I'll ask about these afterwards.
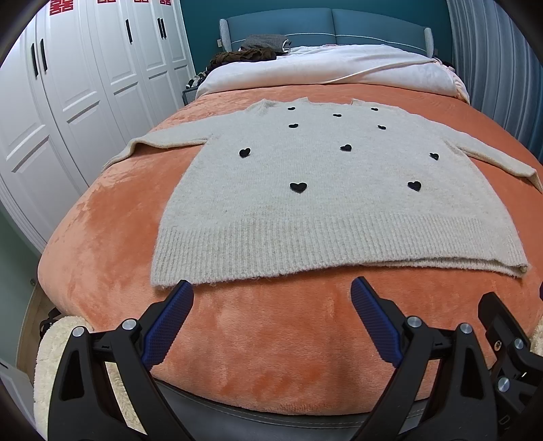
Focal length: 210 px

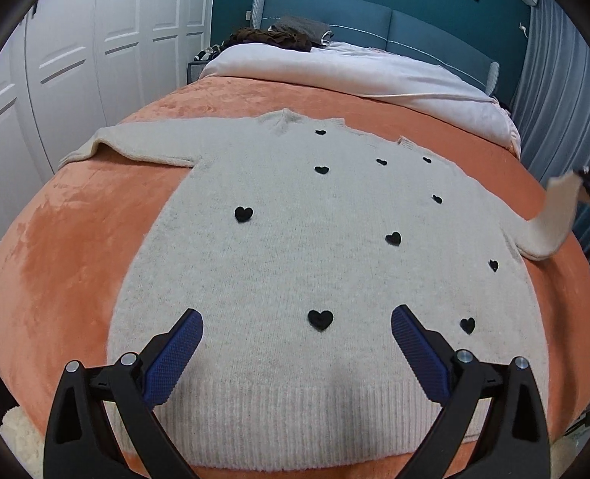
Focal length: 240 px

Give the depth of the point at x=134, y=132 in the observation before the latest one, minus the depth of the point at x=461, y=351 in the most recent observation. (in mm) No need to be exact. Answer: 1048 mm
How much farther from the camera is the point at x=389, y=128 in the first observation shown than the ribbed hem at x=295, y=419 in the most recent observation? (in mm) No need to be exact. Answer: 236 mm
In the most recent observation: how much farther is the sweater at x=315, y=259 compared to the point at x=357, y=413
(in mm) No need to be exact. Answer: 88 mm
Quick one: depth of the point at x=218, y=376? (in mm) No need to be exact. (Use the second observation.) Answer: 132 mm
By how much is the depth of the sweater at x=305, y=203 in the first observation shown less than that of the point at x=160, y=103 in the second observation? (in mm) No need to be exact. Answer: 264 mm
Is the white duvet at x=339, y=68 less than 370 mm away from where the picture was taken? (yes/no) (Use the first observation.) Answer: No
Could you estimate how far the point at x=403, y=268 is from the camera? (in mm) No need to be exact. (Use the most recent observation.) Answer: 218 mm
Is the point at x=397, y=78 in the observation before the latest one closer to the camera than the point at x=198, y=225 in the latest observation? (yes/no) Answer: No
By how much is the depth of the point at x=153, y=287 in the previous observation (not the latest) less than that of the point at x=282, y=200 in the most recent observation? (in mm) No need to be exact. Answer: 88 mm
